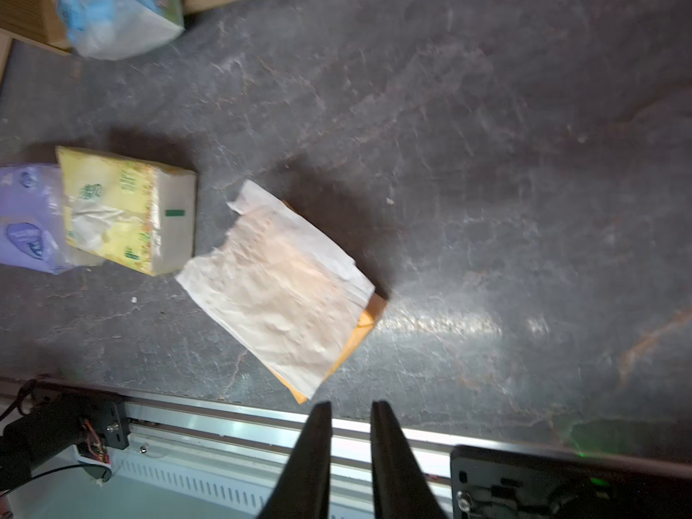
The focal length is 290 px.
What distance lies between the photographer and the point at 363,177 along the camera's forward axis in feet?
0.769

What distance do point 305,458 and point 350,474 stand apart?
263 mm

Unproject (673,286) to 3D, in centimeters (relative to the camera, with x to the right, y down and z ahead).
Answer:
(20.7, 1.6, 18.3)

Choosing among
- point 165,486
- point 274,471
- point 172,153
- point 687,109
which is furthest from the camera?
point 165,486

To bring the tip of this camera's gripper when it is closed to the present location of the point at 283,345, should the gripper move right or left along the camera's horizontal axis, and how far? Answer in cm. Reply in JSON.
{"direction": "left", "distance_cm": 4.3}

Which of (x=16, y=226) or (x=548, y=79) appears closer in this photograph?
(x=548, y=79)

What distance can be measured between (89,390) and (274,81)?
466 millimetres

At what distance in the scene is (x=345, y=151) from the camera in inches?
9.27

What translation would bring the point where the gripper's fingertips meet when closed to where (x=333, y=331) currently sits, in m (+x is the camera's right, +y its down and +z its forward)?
(-0.009, -0.004, 0.098)

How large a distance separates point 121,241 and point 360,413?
0.860 ft

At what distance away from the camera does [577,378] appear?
0.688 feet

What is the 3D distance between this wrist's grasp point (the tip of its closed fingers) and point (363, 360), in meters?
0.172

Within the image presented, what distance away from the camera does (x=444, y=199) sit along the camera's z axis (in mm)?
218

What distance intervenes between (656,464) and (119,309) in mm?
532

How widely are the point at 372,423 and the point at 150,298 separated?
0.345 meters

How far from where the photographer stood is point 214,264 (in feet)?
0.667

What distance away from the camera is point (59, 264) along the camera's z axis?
306mm

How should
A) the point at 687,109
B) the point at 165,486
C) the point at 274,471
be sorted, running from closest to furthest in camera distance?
1. the point at 687,109
2. the point at 274,471
3. the point at 165,486

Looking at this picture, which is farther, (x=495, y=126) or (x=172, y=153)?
(x=172, y=153)

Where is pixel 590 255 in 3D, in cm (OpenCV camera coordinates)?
(16.4, -0.2, 19.4)

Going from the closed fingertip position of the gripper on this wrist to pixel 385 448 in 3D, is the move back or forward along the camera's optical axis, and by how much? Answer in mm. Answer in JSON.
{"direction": "back", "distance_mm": 23}

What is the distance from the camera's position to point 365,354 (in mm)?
262

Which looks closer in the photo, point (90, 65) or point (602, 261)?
point (602, 261)

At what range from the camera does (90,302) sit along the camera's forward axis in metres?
0.380

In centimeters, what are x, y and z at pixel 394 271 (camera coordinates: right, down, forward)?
(4.0, 0.9, 24.0)

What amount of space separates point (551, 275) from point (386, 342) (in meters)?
0.132

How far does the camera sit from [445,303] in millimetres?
231
